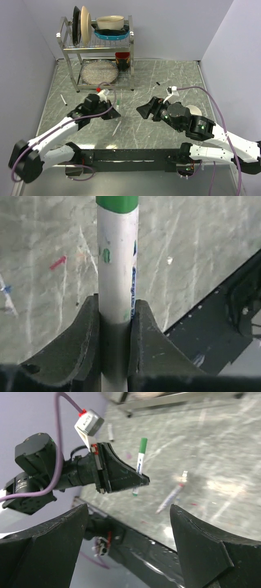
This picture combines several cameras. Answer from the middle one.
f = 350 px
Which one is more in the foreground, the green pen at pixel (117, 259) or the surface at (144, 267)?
The nearer one is the green pen at pixel (117, 259).
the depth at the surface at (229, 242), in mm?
It's about 449 mm away.
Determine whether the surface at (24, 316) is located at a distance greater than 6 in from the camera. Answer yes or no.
yes
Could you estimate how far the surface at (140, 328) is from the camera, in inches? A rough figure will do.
That's 4 in.
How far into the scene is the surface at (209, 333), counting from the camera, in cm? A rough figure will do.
That's 45 cm.
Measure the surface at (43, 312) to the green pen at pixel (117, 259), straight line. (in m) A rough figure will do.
roughly 0.19 m
